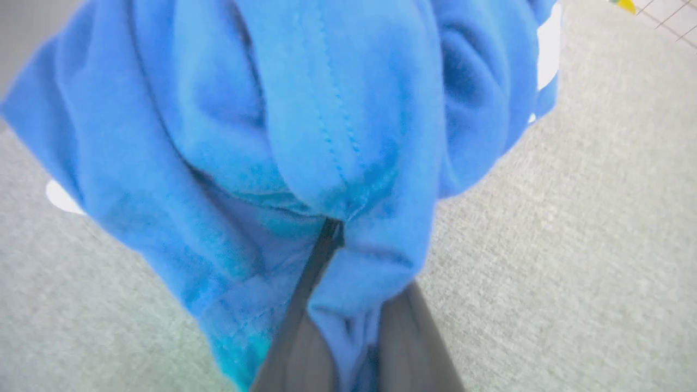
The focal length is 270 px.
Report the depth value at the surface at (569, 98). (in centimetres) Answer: 15.3 centimetres
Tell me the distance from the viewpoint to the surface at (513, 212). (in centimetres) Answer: 12.5 centimetres
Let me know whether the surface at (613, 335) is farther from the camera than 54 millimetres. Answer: Yes
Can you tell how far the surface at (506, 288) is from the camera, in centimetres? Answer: 11.3 centimetres
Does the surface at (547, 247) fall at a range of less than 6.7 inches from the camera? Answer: Yes
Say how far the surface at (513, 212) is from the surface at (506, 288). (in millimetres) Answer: 36 millimetres
